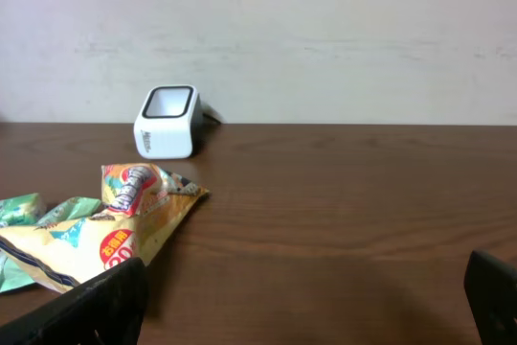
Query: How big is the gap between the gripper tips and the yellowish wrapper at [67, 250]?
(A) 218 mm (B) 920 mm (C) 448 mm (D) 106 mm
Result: (A)
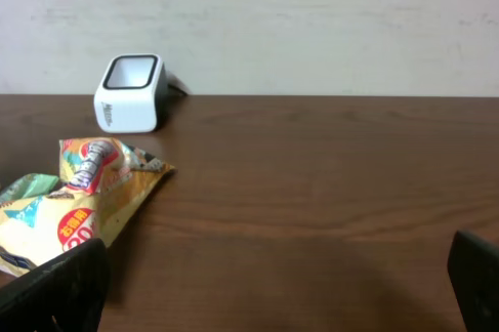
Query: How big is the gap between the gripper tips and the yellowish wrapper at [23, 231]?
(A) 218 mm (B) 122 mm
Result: (A)
